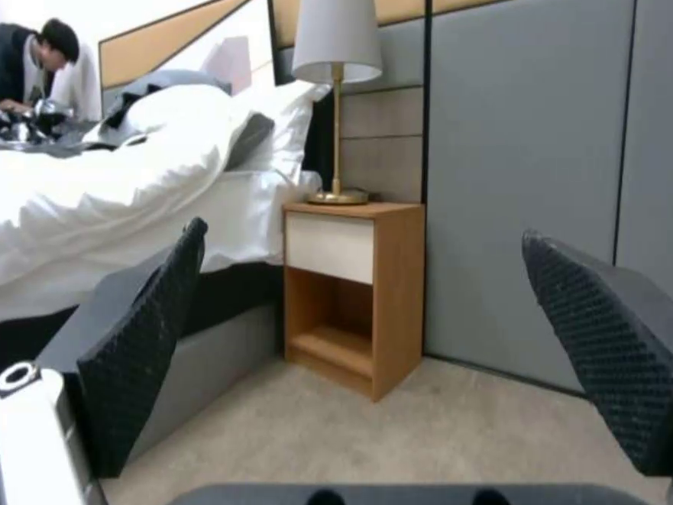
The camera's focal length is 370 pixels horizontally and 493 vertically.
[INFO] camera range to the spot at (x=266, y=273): 49.2 inches
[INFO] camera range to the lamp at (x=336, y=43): 43.8 inches
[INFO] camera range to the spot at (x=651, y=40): 36.7 inches
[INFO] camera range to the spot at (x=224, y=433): 37.8 inches
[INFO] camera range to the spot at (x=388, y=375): 45.0 inches
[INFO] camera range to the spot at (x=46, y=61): 94.4 inches
